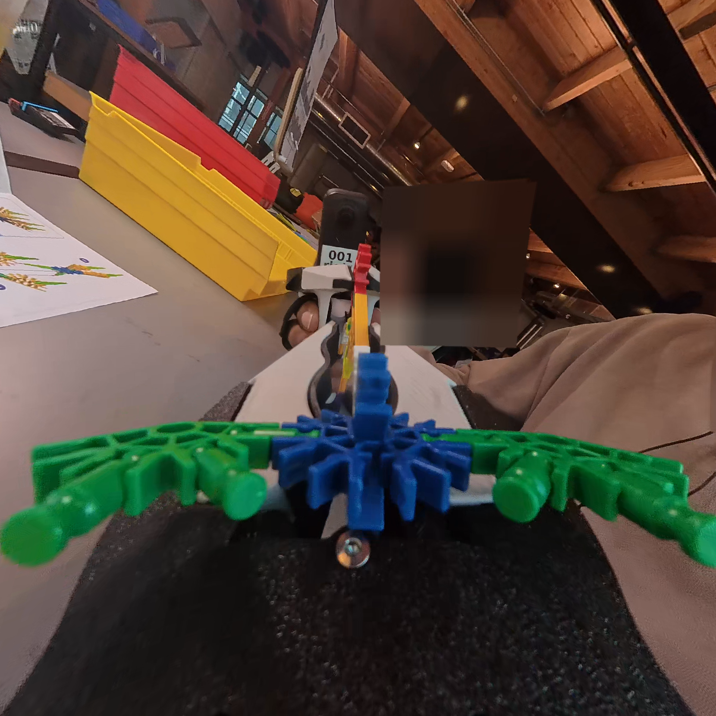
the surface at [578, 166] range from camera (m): 3.500
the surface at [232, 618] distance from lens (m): 0.044
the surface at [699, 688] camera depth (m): 0.158
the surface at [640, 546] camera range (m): 0.206
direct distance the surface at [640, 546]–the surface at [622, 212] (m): 5.025
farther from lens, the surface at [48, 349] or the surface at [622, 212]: surface at [622, 212]
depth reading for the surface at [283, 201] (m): 1.495
